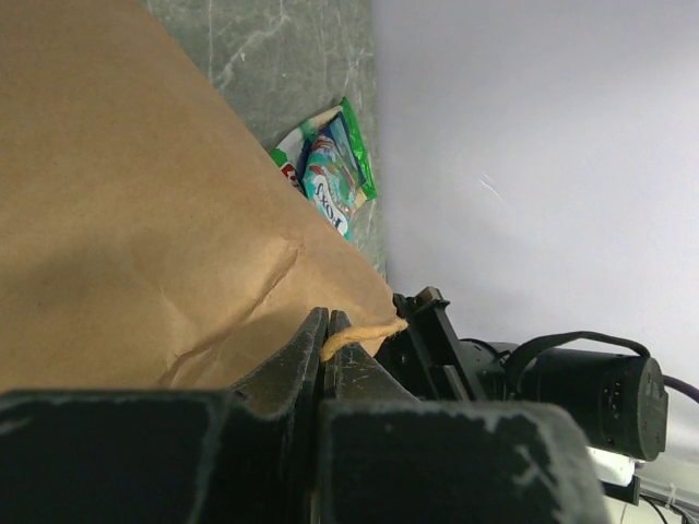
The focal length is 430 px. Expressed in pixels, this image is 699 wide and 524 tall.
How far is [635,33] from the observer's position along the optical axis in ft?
2.019

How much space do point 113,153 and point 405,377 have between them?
17.8 cm

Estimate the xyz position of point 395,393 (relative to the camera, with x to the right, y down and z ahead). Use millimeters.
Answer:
(9, 24, 79)

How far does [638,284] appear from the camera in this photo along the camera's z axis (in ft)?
2.370

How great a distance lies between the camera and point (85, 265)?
0.486ft

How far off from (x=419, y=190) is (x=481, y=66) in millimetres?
250

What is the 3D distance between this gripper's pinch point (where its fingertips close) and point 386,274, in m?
0.785

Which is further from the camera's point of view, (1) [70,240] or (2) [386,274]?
(2) [386,274]

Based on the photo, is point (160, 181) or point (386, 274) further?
point (386, 274)

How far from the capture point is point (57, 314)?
5.54 inches

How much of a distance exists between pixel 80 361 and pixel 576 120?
2.500ft

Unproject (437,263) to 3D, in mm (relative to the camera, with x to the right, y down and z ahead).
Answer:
(188, -3, 903)

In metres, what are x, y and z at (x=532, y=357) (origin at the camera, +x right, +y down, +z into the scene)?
(0.117, 0.059, 0.270)

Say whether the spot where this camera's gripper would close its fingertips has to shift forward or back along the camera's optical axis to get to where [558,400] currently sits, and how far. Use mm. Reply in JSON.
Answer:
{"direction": "forward", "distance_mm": 100}

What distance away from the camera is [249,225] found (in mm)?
173

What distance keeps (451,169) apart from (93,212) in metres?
0.747

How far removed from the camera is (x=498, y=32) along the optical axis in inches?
27.79

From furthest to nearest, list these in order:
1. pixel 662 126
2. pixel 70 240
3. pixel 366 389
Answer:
pixel 662 126 → pixel 70 240 → pixel 366 389

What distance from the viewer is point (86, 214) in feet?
0.499

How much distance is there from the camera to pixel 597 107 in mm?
666

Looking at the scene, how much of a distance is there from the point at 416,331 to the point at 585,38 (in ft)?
2.116

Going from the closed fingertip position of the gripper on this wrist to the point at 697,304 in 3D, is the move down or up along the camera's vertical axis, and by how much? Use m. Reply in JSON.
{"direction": "down", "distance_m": 0.045}

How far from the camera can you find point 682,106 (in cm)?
61.3

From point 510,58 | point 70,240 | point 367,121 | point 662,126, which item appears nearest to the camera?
point 70,240

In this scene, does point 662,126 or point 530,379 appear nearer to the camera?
point 530,379

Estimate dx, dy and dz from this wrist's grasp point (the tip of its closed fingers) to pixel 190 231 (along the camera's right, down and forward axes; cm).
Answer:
(-6.2, -3.2, 1.6)

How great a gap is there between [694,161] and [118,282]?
77.7cm
